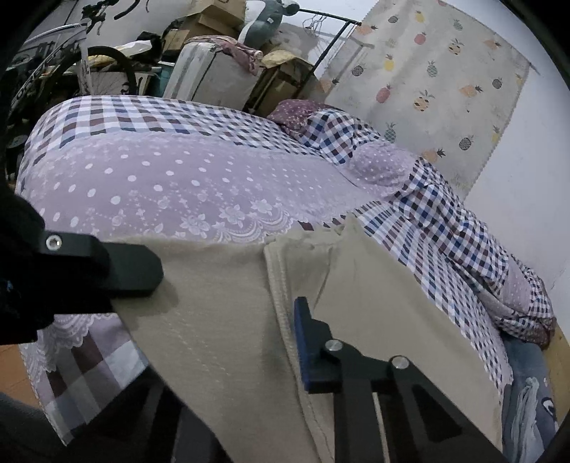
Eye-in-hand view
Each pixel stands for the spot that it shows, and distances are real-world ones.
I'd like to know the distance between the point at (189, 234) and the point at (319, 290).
11.3 centimeters
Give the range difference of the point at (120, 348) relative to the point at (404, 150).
-69.4 centimeters
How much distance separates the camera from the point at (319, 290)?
17.6 centimeters
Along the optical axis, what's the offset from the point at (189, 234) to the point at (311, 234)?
7.1 centimeters
